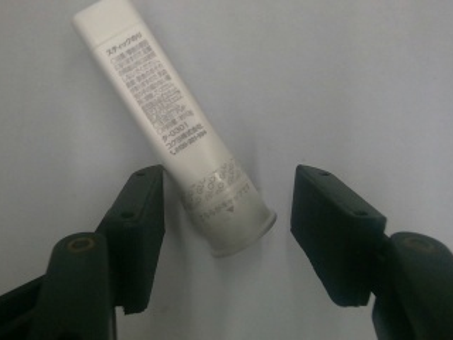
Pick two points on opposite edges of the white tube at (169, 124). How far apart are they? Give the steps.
Physical span ≈ 1.8 cm
Edge pixels: (148, 137), (198, 108)
Span in the image = sqrt((198 - 148)^2 + (137 - 108)^2) = 58 px
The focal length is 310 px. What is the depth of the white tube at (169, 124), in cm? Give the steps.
Depth = focal length * physical span / span in the image = 310 * 1.8 / 58 = 9.6 cm
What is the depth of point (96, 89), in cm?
11.3
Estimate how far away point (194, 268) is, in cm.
12.2
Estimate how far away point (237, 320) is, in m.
0.12
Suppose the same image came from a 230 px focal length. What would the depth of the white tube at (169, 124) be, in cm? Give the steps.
Depth = focal length * physical span / span in the image = 230 * 1.8 / 58 = 7.1 cm
